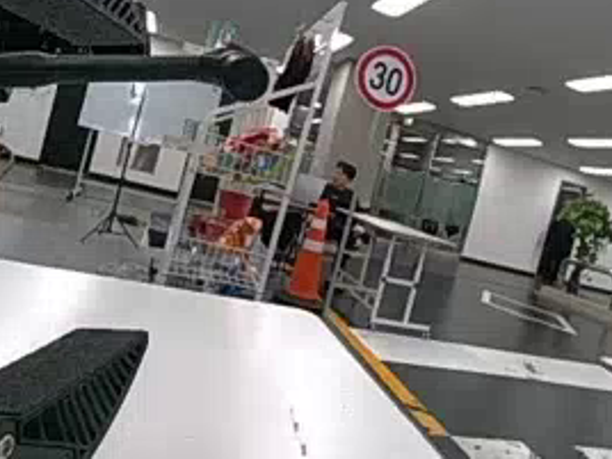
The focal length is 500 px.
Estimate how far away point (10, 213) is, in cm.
423.5
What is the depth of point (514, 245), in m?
6.657
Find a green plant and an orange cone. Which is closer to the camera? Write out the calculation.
Green plant: at (599, 229), depth ≈ 651.0 cm
Orange cone: at (300, 293), depth ≈ 353.1 cm
Compare the depths: 353.1 < 651.0
Closer to the camera: orange cone
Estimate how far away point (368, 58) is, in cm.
337.5
